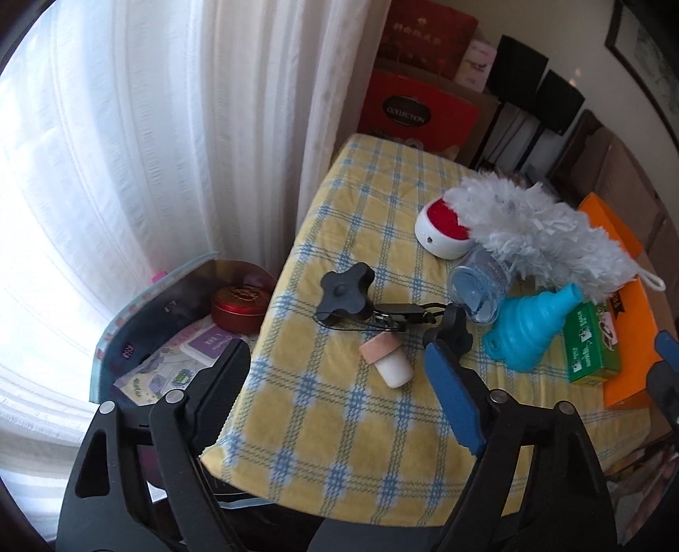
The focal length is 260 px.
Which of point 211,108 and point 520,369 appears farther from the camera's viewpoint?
point 211,108

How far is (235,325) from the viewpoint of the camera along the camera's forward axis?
37.7 cm

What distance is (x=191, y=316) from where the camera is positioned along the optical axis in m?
0.390

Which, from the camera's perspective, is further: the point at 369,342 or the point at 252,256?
the point at 252,256

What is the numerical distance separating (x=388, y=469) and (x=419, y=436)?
2.7cm

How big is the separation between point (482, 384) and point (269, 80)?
334 millimetres

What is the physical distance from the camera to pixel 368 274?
0.155m

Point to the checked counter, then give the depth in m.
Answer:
[340, 446], 0.118 m

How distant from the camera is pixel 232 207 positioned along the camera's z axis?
38.9 cm

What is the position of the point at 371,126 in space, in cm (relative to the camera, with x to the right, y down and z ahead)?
(8.2, -35.1, 55.3)

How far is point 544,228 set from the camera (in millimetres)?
133

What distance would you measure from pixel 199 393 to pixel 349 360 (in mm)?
97

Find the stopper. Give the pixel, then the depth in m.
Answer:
(387, 359), 0.135 m

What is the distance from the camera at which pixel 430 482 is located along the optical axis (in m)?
0.106

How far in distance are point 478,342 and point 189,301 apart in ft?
1.344

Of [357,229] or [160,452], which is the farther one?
[357,229]

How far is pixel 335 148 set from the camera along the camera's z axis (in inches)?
14.15

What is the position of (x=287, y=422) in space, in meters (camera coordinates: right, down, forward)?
(-0.027, 0.079, 0.122)

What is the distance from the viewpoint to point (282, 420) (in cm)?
12.3
